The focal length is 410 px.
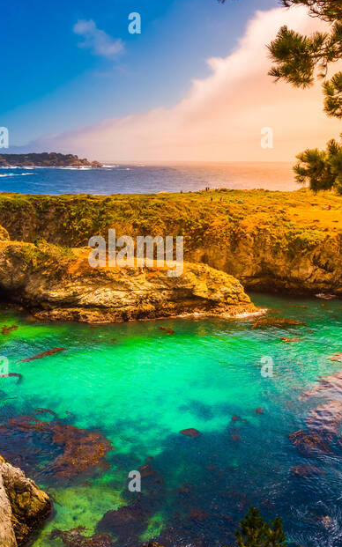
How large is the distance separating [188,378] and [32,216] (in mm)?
29596

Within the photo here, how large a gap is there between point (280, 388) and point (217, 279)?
1316 centimetres

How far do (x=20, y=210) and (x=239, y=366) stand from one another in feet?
101

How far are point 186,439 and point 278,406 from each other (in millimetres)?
5042

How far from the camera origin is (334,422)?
58.0 ft

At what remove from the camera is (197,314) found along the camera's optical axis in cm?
3113

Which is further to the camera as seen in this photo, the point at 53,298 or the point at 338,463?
the point at 53,298

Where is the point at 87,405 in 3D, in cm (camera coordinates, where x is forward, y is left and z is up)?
(1861, 401, -630)

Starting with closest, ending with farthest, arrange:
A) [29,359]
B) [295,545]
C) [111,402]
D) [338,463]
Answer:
1. [295,545]
2. [338,463]
3. [111,402]
4. [29,359]

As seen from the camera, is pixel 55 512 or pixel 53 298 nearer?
pixel 55 512

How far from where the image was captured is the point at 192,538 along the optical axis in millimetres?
11219

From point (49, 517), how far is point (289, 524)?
7.08 metres

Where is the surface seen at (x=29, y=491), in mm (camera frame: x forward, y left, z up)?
(11458, 4257, -6546)

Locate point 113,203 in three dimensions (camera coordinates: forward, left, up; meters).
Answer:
(44.77, 6.61, 7.44)

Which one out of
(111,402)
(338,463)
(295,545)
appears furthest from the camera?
(111,402)

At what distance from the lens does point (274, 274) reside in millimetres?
37868

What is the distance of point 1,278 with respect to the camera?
3153 centimetres

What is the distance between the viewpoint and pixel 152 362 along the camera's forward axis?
23.5m

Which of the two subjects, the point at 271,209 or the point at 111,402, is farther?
the point at 271,209

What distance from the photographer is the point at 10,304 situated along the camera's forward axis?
3203 cm

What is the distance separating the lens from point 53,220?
143 feet

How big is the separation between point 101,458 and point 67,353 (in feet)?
34.1

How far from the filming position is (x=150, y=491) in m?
13.1
